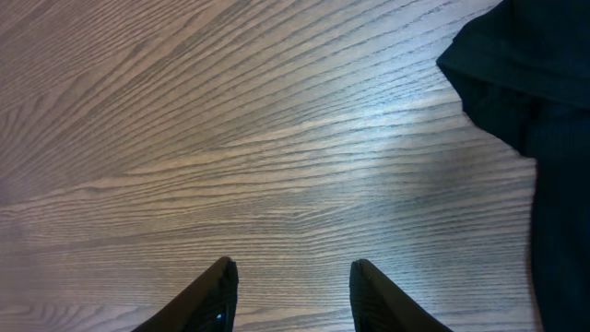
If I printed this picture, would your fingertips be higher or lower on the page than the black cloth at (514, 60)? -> lower
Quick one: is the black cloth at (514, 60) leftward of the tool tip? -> no
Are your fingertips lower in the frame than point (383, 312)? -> no
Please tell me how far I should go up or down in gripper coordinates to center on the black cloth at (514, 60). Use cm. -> up 5.5
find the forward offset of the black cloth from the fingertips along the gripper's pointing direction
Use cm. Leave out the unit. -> 10.7
